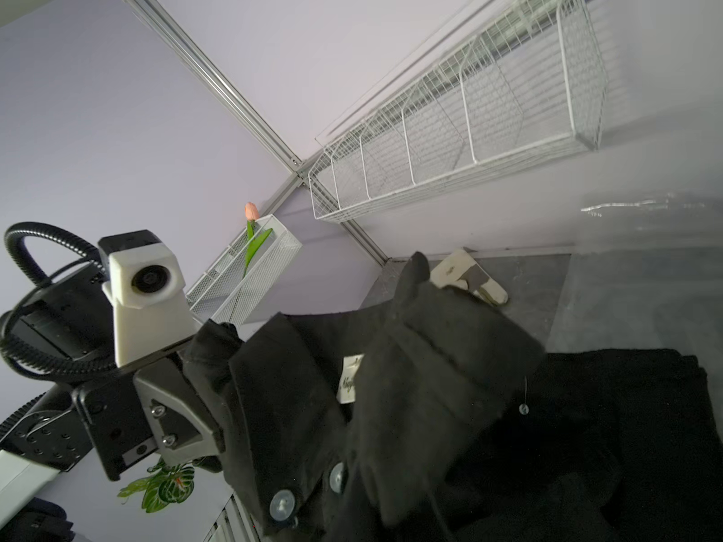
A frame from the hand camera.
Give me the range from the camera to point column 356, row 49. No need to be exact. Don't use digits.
fifty-two centimetres
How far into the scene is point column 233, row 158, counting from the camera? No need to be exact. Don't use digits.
eighty-three centimetres
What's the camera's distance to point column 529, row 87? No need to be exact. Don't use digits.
forty-two centimetres
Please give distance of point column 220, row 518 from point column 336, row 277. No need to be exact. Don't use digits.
sixty-seven centimetres
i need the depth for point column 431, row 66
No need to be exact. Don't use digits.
forty-six centimetres
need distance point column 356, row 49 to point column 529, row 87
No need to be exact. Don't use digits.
twenty-nine centimetres
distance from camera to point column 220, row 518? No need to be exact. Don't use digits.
eighty centimetres
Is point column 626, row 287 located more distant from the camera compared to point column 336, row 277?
no
